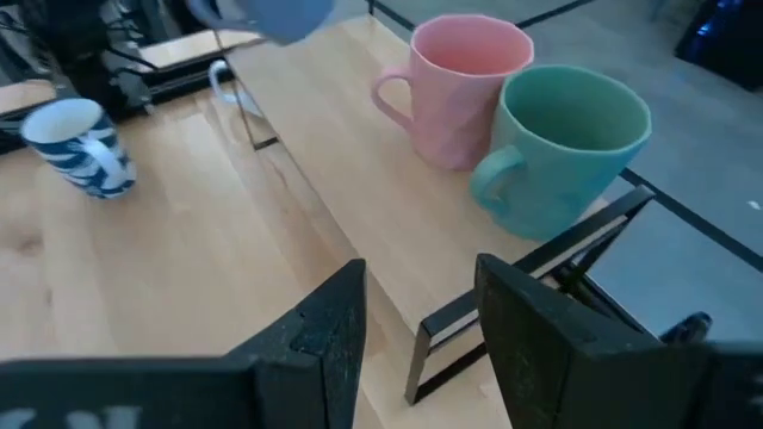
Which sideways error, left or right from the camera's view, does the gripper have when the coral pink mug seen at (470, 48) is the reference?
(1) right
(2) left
2

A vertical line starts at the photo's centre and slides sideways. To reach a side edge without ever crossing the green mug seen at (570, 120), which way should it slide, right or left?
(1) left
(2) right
1

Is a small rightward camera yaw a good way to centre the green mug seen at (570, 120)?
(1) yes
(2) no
1

